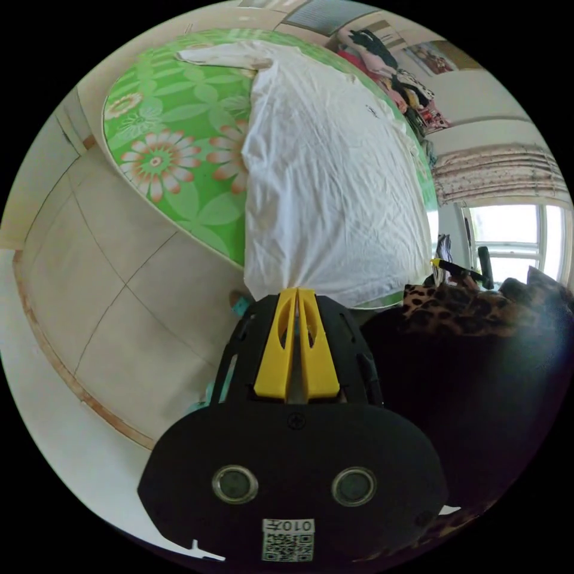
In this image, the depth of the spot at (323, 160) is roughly 8.7 in.
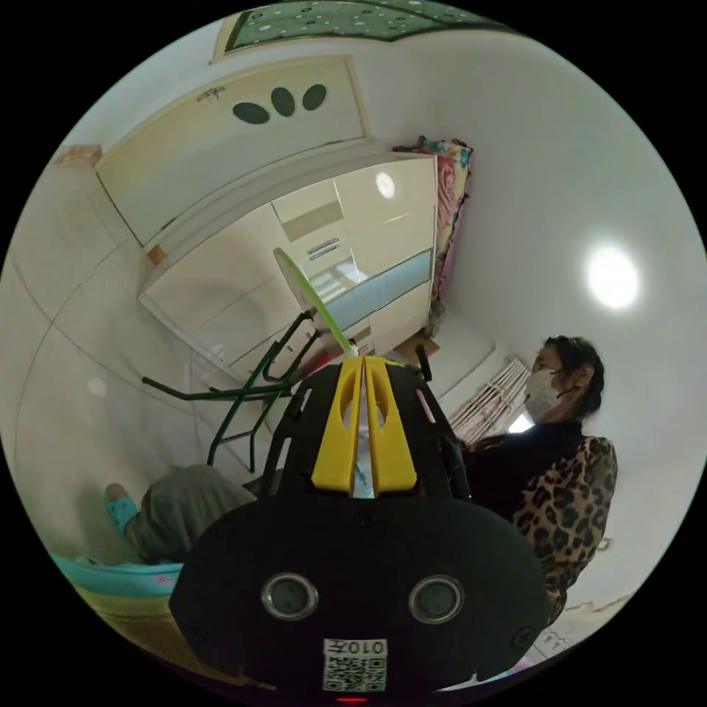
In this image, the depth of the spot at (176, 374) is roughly 42.8 in.
